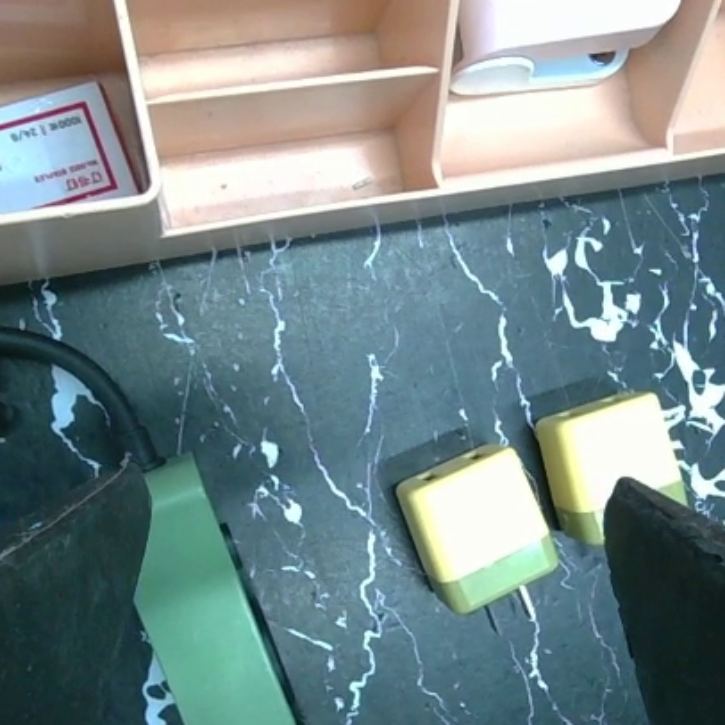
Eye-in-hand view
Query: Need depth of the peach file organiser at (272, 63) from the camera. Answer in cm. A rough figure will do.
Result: 25 centimeters
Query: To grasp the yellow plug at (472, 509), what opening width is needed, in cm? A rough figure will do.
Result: 4 centimeters
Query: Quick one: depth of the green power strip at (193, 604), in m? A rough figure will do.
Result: 0.21 meters
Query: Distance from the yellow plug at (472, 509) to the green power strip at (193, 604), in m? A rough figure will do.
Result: 0.09 meters
